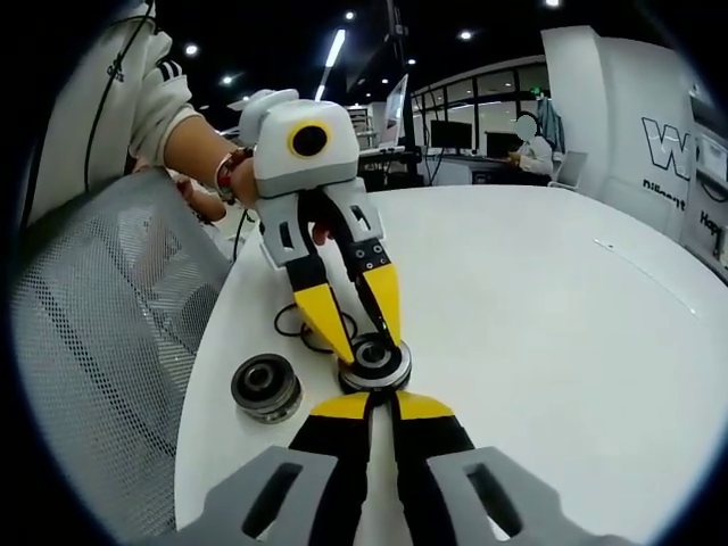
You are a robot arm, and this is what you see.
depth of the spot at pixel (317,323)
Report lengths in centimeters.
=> About 12.5cm
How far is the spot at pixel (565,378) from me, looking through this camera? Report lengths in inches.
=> About 4.4in
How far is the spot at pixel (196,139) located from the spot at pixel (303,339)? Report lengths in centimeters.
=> About 27.4cm
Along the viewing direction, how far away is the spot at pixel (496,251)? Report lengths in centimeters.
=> About 26.9cm
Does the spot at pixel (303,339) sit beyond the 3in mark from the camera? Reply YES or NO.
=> YES
